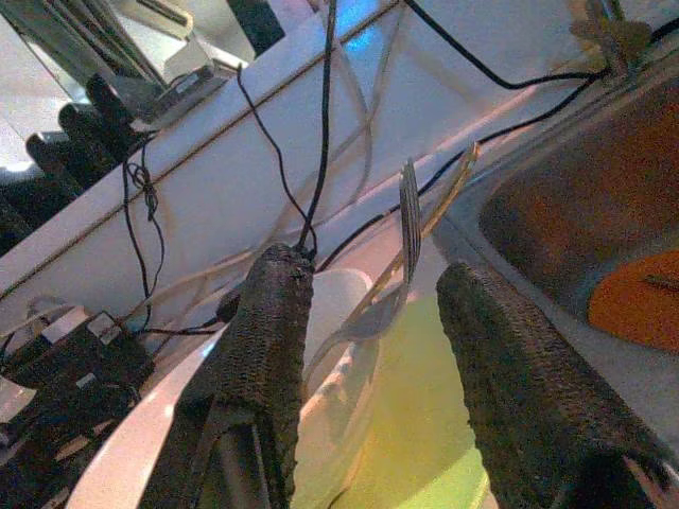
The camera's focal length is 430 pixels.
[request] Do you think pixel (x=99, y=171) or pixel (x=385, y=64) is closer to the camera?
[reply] pixel (x=385, y=64)
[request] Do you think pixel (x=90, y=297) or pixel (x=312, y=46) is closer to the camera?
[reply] pixel (x=312, y=46)
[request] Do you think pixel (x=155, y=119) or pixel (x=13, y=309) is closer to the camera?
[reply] pixel (x=155, y=119)
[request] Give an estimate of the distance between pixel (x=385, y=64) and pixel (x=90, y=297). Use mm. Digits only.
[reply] 492
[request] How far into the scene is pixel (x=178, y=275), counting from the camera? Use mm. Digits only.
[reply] 573
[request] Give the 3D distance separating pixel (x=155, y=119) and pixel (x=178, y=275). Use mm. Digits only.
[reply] 207
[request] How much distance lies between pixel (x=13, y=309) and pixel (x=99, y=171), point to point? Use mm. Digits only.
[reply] 236
